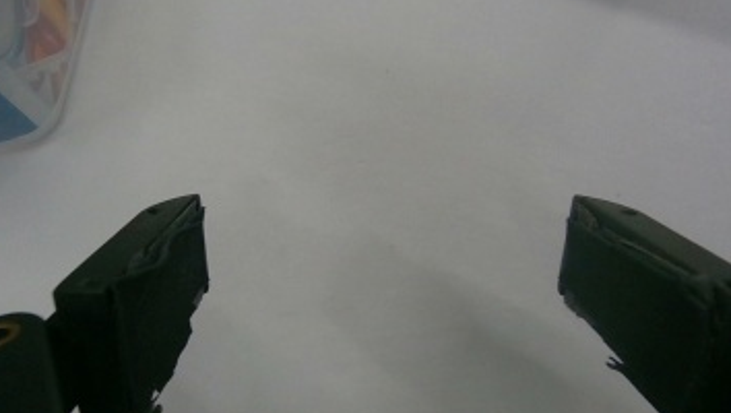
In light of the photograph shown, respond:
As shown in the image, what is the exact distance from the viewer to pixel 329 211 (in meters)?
0.15

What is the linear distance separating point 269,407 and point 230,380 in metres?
0.01

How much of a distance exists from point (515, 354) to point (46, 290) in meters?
0.14

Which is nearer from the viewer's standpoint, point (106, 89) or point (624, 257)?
point (624, 257)

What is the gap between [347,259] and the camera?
0.462ft

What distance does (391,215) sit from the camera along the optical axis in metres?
0.15

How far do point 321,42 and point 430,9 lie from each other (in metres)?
0.05

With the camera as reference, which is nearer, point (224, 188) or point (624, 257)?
point (624, 257)

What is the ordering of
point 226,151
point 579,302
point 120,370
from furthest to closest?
point 226,151, point 579,302, point 120,370

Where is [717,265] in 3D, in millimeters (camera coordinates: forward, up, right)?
(70, -9, 53)

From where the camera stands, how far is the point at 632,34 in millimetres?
179

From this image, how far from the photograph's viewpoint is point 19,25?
0.14 metres

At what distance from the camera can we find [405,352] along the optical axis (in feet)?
0.42

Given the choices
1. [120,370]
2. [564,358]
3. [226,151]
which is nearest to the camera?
[120,370]

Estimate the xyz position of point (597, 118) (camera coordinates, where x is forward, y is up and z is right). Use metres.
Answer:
(0.162, 0.031, 0.083)

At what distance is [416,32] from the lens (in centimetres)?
18.1

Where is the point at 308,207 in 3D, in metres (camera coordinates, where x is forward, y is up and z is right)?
(0.148, 0.000, -0.019)

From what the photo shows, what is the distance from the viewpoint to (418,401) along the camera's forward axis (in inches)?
4.87

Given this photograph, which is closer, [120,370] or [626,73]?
[120,370]

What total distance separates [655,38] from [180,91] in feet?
0.61

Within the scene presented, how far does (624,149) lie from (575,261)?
85 mm

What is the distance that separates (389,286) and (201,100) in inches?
3.95

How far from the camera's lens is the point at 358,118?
0.16m
